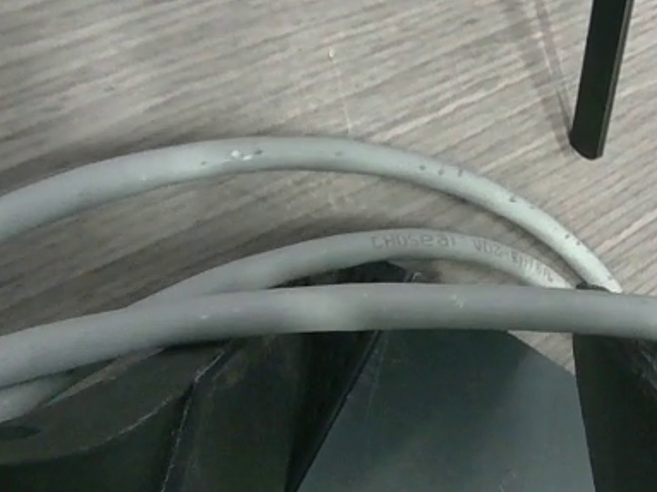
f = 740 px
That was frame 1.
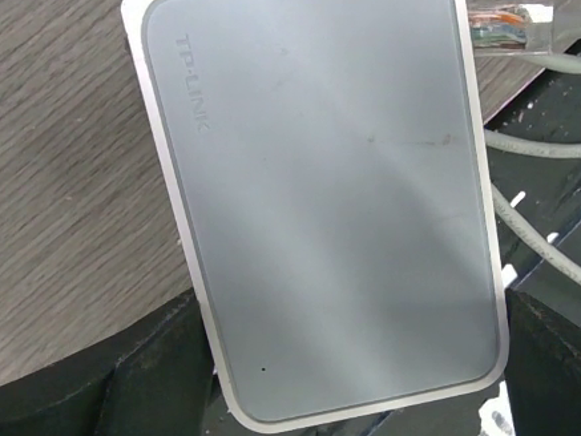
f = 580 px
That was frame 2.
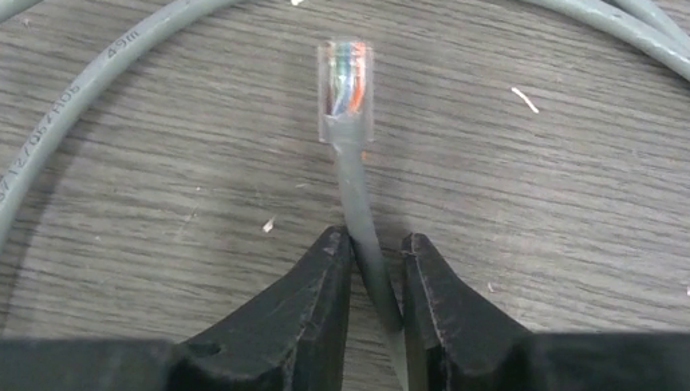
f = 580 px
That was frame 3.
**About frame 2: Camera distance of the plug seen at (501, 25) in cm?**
12.2

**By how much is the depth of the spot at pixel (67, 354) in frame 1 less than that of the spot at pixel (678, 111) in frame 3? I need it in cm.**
3.1

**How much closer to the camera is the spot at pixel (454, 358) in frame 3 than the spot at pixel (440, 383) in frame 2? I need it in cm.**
6.4

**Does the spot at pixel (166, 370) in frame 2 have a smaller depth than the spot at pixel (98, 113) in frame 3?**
Yes

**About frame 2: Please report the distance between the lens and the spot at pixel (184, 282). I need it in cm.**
21.8

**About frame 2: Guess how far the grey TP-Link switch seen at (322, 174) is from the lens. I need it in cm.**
12.3

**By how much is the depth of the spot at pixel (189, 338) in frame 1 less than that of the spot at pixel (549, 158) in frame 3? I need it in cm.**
3.7

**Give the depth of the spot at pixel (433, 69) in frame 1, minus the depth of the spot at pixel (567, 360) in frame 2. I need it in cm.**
7.2

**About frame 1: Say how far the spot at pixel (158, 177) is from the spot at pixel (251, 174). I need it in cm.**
1.8

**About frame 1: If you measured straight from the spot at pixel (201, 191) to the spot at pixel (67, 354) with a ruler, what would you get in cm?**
3.8

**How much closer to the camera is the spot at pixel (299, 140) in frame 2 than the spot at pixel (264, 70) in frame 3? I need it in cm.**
3.1

